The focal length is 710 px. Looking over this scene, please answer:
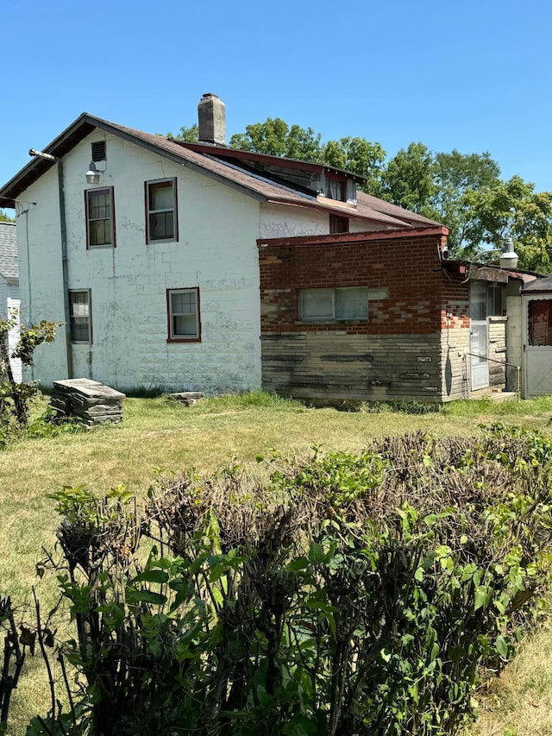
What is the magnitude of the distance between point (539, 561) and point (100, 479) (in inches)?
231

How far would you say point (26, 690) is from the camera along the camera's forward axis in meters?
3.79

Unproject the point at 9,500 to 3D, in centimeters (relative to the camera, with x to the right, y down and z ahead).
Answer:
(-283, 141, 754)

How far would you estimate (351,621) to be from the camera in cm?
265

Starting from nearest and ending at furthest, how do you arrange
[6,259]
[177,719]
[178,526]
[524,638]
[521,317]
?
[177,719] < [178,526] < [524,638] < [521,317] < [6,259]

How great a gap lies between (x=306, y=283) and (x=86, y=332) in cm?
714

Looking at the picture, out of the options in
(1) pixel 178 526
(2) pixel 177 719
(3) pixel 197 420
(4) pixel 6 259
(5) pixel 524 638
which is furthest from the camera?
(4) pixel 6 259

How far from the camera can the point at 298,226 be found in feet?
57.9

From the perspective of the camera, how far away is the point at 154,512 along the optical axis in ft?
11.3

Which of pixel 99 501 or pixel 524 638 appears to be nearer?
pixel 99 501

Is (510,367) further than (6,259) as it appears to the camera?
No

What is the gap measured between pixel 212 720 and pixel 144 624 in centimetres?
45

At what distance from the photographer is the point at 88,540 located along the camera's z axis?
304cm

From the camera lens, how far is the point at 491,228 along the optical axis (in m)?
38.8

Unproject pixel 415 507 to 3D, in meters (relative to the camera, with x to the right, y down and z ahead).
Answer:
(0.66, 0.66, 3.38)

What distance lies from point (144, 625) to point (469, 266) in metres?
12.8

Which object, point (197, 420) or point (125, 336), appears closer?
point (197, 420)

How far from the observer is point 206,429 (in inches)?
488

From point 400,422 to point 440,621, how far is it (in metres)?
9.95

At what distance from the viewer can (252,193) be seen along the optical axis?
1567 centimetres

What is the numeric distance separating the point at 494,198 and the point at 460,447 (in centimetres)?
3509

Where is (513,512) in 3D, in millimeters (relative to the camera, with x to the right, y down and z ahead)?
(1170, 713, 3502)

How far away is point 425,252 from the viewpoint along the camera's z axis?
14.0 metres
